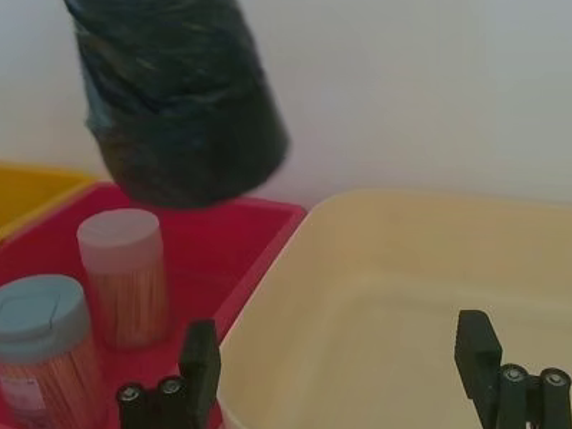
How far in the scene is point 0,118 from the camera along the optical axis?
517mm

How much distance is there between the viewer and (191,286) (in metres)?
0.43

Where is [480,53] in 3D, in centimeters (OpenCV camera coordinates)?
(12.2, -10.0, 34.7)

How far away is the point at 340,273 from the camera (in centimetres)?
42.1

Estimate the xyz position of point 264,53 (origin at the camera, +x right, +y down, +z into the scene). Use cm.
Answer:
(-1.5, -11.4, 40.4)

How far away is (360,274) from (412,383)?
0.11 m

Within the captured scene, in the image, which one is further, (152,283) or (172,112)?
(152,283)

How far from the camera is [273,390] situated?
1.076 feet

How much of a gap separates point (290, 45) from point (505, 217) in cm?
19.0

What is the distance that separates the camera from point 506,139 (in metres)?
0.37

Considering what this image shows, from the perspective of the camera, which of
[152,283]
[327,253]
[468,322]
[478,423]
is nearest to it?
[468,322]

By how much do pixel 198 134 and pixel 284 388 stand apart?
0.21 meters

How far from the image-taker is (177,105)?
6.52 inches

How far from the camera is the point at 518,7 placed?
32.9 centimetres

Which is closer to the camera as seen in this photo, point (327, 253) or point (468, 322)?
point (468, 322)

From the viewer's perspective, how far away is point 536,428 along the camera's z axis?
0.14 m

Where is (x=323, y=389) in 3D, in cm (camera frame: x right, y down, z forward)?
(2.3, 10.7, 34.2)

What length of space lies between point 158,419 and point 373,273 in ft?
0.99

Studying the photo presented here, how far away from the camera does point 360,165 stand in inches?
16.36

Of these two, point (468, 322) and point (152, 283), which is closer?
point (468, 322)

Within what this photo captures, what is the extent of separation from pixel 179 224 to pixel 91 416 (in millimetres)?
165

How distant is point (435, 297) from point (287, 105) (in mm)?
179

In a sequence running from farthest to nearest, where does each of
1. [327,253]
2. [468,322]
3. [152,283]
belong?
1. [327,253]
2. [152,283]
3. [468,322]
